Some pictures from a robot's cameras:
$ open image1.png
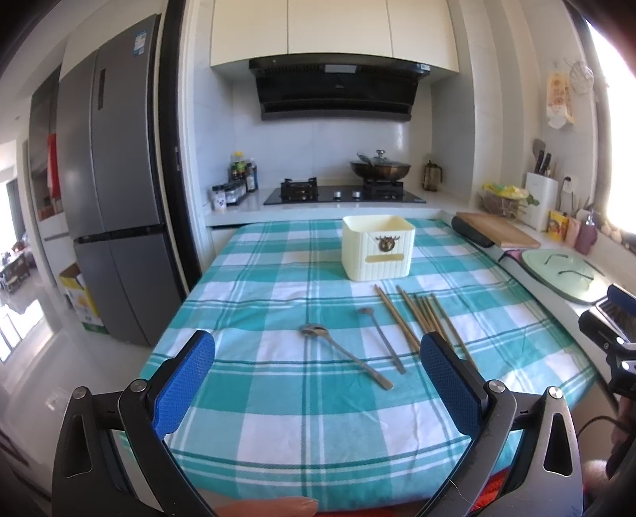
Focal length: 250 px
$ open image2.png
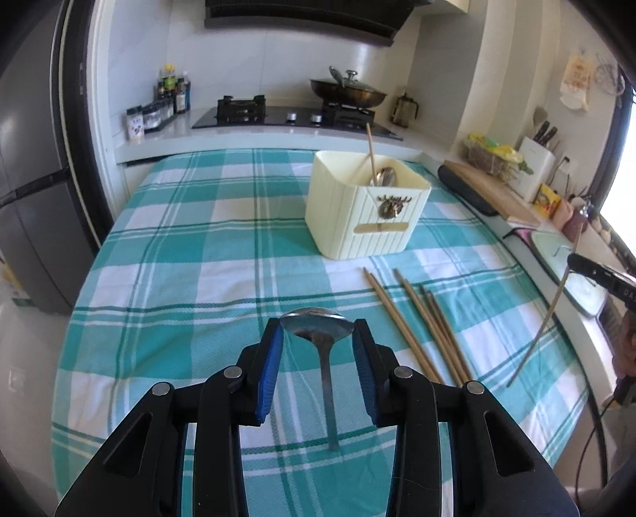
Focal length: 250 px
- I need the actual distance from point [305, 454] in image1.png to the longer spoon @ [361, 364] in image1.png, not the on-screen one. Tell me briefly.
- Around 6.5 inches, point to point.
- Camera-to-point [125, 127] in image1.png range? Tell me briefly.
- 27.3 inches.
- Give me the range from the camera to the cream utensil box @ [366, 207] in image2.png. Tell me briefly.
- It's about 12.0 inches away.
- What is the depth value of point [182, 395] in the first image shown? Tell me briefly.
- About 2.9 inches.
